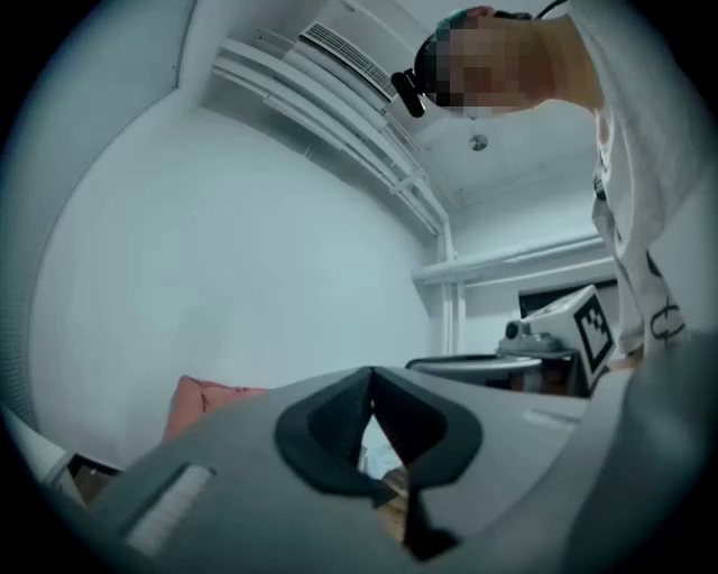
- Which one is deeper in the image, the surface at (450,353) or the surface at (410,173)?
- the surface at (450,353)
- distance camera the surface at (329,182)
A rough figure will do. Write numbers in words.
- five feet
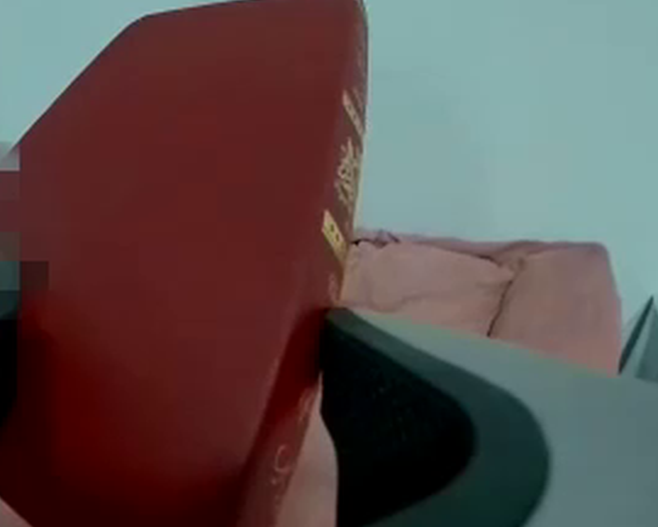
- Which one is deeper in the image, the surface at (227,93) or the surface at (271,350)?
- the surface at (227,93)
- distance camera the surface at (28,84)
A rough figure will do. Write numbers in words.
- two feet
